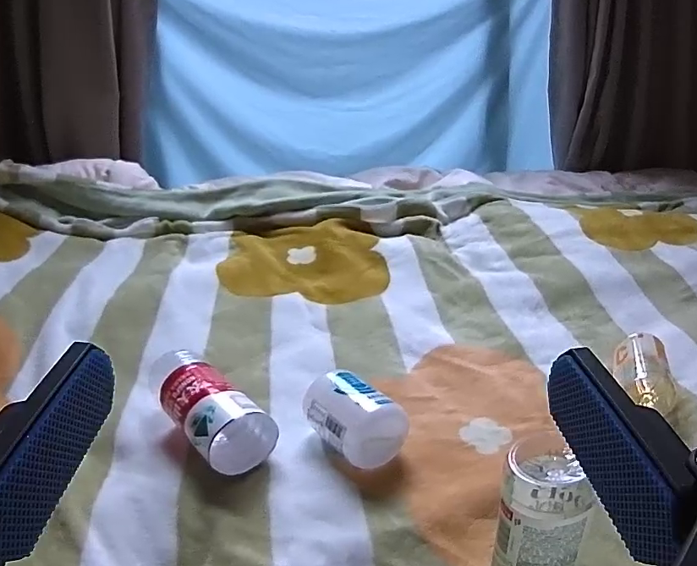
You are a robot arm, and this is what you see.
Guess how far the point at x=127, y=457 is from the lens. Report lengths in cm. 39.9
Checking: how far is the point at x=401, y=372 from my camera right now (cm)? 53.3
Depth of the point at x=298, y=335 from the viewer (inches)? 23.2
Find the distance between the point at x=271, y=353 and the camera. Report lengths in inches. 22.0
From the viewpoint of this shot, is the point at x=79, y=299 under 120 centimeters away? Yes
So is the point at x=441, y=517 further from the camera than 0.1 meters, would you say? Yes
